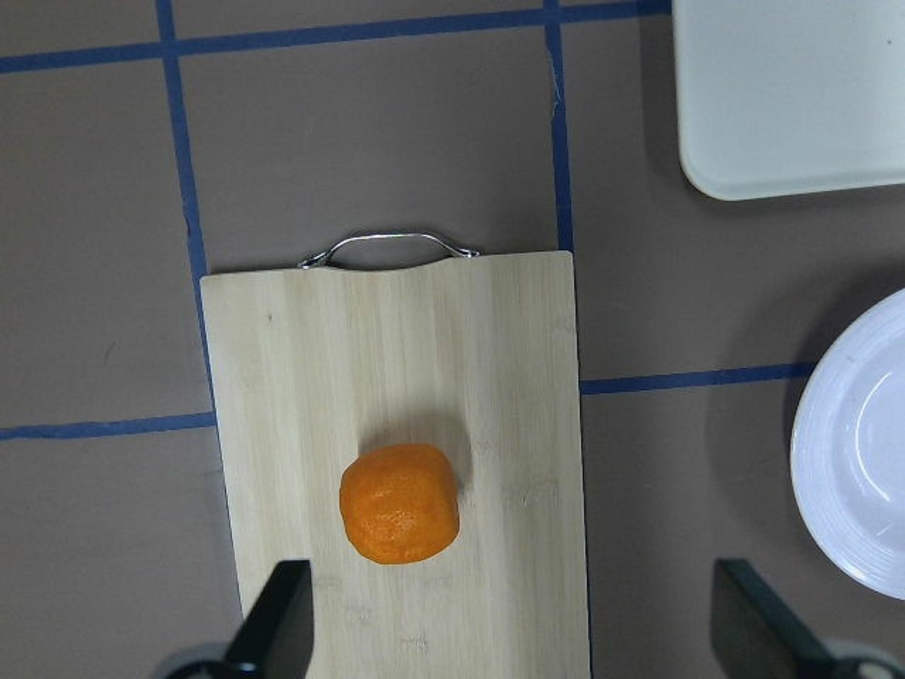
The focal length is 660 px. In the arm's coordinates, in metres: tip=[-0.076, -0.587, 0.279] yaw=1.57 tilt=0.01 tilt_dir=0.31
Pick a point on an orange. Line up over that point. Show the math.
Orange: at (400, 504)
Going straight down, the gripper lands at: (476, 376)
Error right in the picture ≈ -0.046 m
Error up in the picture ≈ -0.062 m
Picture right, in the arm's axes = (cos(yaw), sin(yaw)) = (cos(1.57), sin(1.57)) = (0.001, 1.000)
Picture up, in the arm's axes = (-sin(yaw), cos(yaw)) = (-1.000, 0.001)
Move = error right * picture right + error up * picture up = -0.046 * (0.001, 1.000) + (-0.062) * (-1.000, 0.001) = (0.062, -0.046) m
Target = tip + move = (-0.076, -0.587) + (0.062, -0.046) = (-0.014, -0.633) m
Distance to move = sqrt(0.062^2 + (-0.046)^2) = 0.077 m
Lined up before moving (within 0.02 m)? 0.077 >= 0.02, so no
